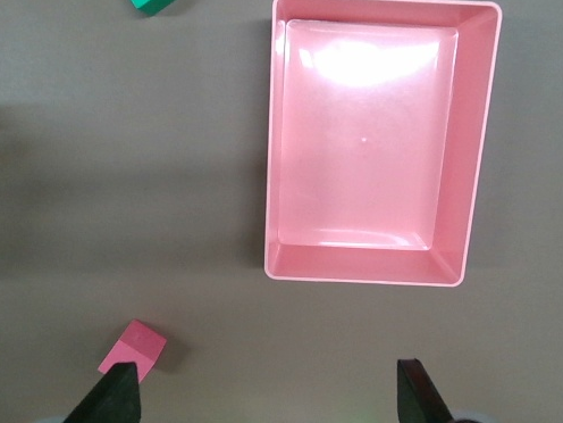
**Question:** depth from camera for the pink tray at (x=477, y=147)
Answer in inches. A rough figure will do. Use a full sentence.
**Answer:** The z-distance from the camera to the pink tray at (x=477, y=147) is 19 inches.

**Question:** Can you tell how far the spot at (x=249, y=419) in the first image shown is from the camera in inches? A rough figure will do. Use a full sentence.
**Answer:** The camera depth at the spot at (x=249, y=419) in the first image shown is 28 inches.

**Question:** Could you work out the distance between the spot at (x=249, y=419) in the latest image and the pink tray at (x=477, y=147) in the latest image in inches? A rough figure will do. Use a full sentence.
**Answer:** Between the spot at (x=249, y=419) in the latest image and the pink tray at (x=477, y=147) in the latest image, the distance is 21 inches.

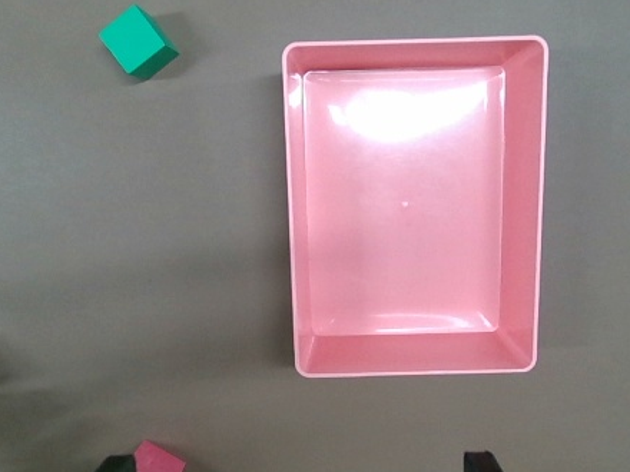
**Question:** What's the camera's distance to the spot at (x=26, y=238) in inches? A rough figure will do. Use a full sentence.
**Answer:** The spot at (x=26, y=238) lies at roughly 26 inches from the camera.

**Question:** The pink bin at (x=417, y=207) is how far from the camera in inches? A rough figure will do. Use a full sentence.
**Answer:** The distance between the lens and the pink bin at (x=417, y=207) is 24 inches.

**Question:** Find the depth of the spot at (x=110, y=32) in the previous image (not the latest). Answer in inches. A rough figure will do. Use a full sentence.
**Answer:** The spot at (x=110, y=32) in the previous image (not the latest) appears at a camera distance of 22 inches.

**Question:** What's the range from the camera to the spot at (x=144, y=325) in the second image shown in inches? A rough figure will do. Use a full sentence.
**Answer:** The camera sees the spot at (x=144, y=325) in the second image shown at a depth of 26 inches.

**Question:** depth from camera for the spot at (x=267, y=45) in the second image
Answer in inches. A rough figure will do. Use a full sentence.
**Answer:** Relative to the camera, the spot at (x=267, y=45) in the second image sits at a depth of 24 inches.

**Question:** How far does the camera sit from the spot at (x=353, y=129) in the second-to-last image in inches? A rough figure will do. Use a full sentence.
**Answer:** The picture puts the spot at (x=353, y=129) in the second-to-last image at a depth of 23 inches.

